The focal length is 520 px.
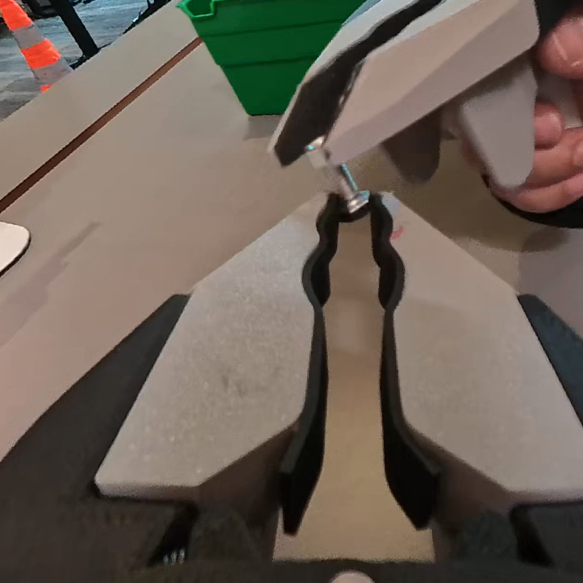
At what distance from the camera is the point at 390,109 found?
114 mm

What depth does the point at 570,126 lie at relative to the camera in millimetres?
184

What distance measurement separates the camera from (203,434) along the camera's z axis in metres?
0.075

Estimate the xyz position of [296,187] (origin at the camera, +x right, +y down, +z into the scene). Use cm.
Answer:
(0.6, -7.5, 36.1)

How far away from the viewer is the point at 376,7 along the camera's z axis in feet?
0.544

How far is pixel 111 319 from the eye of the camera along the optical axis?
332 millimetres

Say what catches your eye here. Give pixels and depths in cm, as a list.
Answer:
- green bin (308, 8): 33.5 cm
- small silver bolt (343, 178): 12.7 cm

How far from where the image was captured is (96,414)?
3.12 inches

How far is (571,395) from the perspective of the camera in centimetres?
7.3

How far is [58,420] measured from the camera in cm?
7.9
